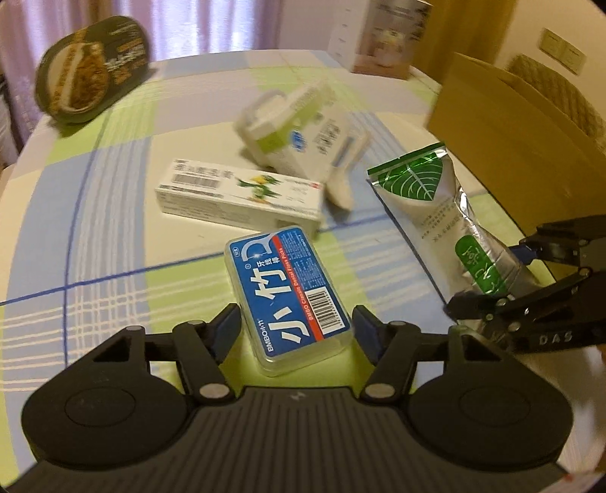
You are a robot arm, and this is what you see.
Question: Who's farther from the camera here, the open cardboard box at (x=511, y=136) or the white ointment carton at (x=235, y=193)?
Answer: The open cardboard box

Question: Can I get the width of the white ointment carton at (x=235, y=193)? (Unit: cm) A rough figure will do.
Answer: 5 cm

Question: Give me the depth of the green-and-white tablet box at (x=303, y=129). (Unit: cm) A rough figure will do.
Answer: 22 cm

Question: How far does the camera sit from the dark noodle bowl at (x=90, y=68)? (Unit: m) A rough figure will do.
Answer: 0.24 m

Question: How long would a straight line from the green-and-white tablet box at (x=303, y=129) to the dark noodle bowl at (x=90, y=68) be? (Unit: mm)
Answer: 309 mm

